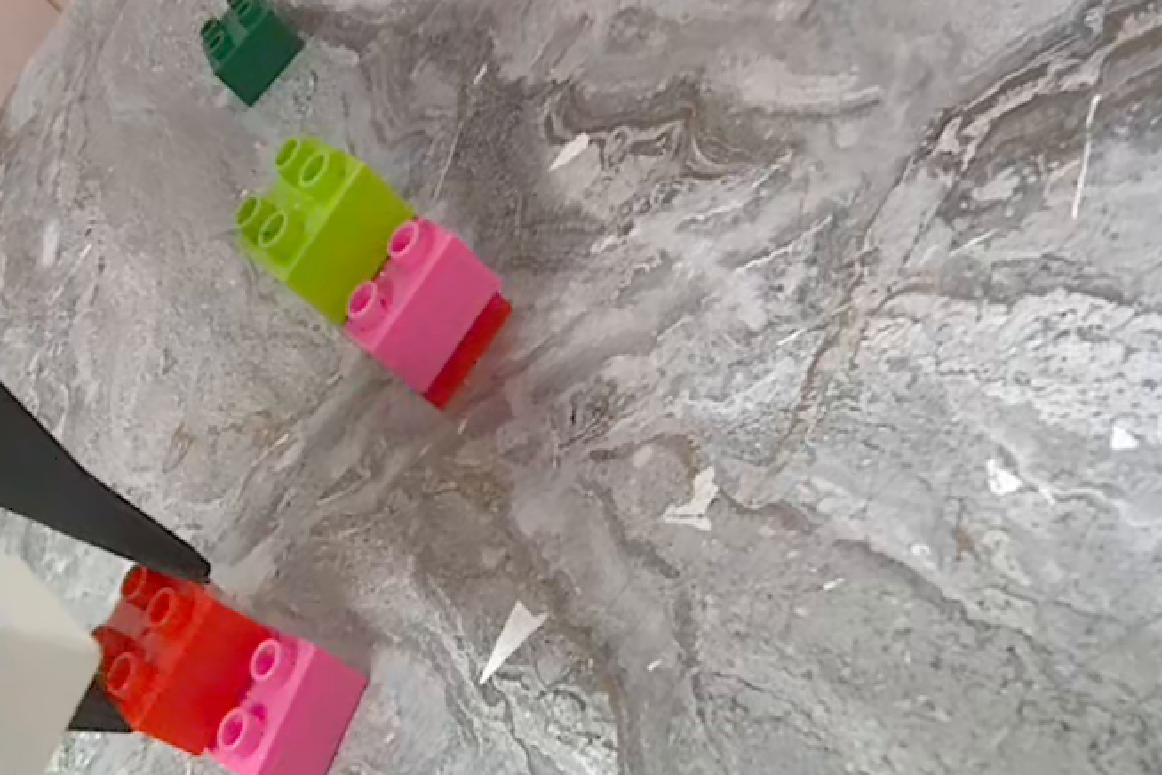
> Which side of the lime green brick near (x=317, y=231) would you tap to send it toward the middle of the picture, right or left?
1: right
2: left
2: left
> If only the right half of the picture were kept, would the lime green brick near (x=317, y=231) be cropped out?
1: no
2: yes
2: yes
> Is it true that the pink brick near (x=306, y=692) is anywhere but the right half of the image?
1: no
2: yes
2: yes
